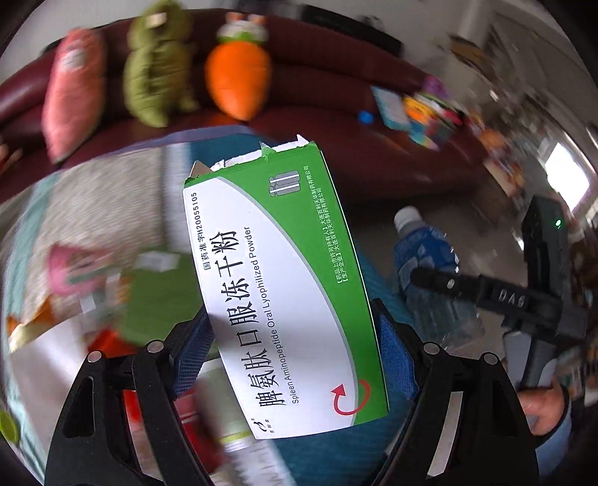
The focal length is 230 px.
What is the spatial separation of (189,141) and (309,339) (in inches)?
19.94

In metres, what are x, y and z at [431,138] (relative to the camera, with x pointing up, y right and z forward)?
(0.649, 0.872, 1.144)

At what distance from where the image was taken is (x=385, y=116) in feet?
3.50

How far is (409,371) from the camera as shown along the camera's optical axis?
65 millimetres

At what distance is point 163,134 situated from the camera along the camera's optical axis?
1.760 feet

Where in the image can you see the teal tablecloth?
[336,452]

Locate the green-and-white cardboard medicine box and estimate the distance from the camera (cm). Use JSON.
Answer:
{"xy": [277, 284], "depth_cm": 9.6}

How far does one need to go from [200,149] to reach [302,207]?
0.43 meters

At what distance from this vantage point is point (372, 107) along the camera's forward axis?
110.8 centimetres

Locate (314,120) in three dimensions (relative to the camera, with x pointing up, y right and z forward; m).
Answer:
(0.494, 0.088, 0.835)

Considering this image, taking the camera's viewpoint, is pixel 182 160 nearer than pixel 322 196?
No

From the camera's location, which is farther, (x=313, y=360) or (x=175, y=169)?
(x=175, y=169)

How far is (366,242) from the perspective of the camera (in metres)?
1.07

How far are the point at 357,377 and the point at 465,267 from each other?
154.2cm

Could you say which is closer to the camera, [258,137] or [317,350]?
[317,350]

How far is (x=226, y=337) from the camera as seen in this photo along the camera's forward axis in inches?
3.75

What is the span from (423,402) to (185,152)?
51.0 cm

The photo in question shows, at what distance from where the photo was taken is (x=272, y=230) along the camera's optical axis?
0.321ft

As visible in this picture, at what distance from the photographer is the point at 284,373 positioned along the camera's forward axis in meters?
0.09
